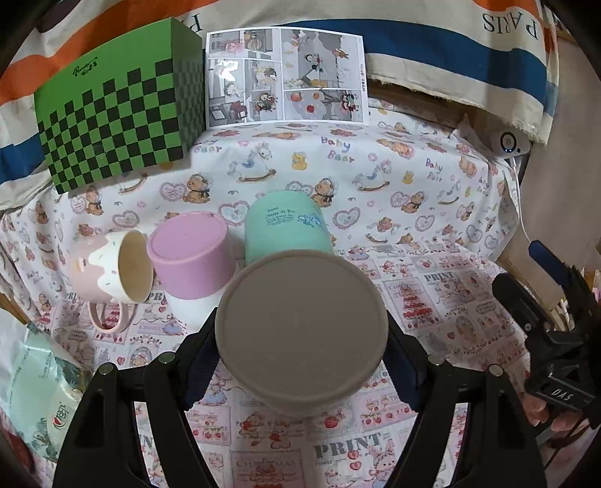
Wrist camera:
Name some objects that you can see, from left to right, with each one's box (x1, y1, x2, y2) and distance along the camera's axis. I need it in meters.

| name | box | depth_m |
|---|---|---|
| pink cup | [146, 211, 236, 300] | 0.134 |
| comic print sheet | [205, 27, 369, 128] | 0.231 |
| mint green cup | [245, 191, 334, 264] | 0.202 |

